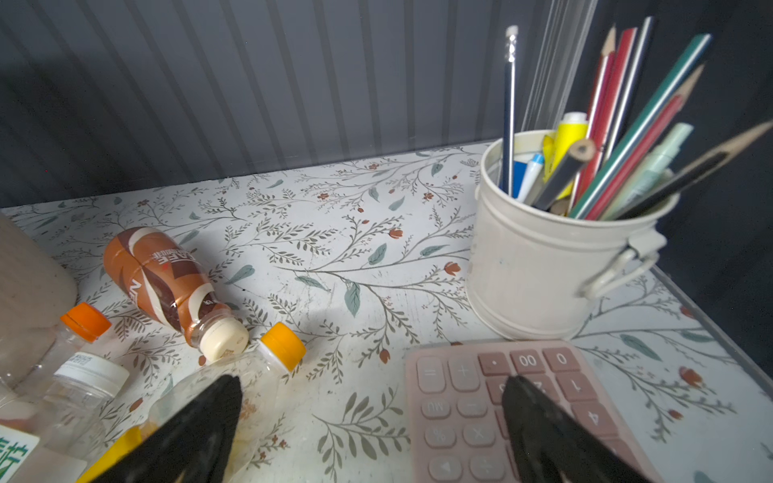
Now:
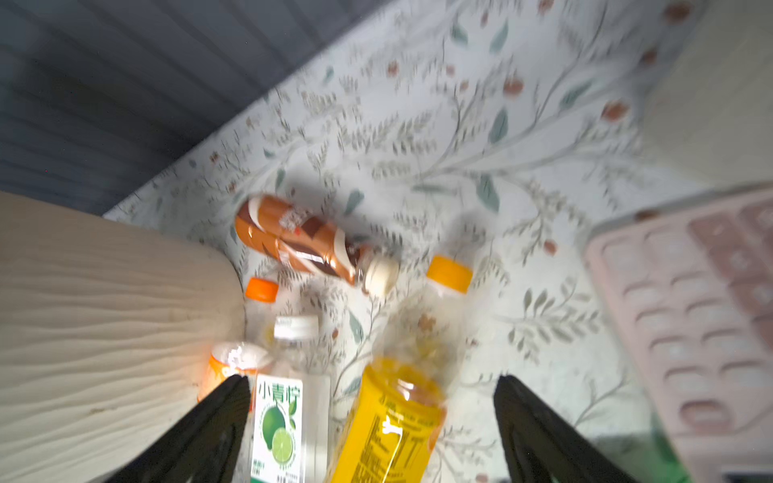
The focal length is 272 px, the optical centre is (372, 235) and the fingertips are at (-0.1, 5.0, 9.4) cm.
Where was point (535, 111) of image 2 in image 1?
[404, 252]
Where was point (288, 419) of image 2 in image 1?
out of view
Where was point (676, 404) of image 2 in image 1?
out of view
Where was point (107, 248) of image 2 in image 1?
out of view
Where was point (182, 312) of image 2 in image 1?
out of view
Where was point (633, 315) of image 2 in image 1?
[423, 422]
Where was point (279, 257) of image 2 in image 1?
[129, 289]
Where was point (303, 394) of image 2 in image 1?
[25, 461]
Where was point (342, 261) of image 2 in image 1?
[191, 309]
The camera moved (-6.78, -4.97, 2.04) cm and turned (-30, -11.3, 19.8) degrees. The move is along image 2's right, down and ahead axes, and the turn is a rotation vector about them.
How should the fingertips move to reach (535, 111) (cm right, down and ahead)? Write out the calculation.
Match in image 1: (404, 252)
Lens distortion: small
With the camera's turn undone = (404, 252) rotated by (30, 11.3, -19.8) degrees = (445, 74)
Disparity in x = 445 − 535 = -90 px
Pixels from centre = 445 − 372 = 73 px
Depth = (focal length × move right − pixels from centre × move ahead) ÷ disparity = (272 × (-6.78) − 73 × 2.04) ÷ (-90) = (-1844.16 − 148.92) ÷ (-90) = -1993.08 ÷ (-90) = 22.1 cm
Right of the camera ≈ 13.3 cm
Down from the camera ≈ -9.5 cm
Offset = (right, down, depth) − fingertips = (13.3, -9.5, 22.1) − (-0.1, 5.0, 9.4) = (13.4, -14.5, 12.7) cm
Would the fingertips close on that exact spot? no
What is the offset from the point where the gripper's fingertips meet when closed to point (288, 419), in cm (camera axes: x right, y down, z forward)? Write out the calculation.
Match in image 1: out of view, so can't triangulate
Depth by eye ≈ 22.3 cm
Right of the camera ≈ -6.9 cm
Down from the camera ≈ 14.1 cm
Offset = (right, down, depth) − fingertips = (-6.9, 14.1, 22.3) − (-0.1, 5.0, 9.4) = (-6.8, 9.1, 12.9) cm
Would the fingertips close on that exact spot? no
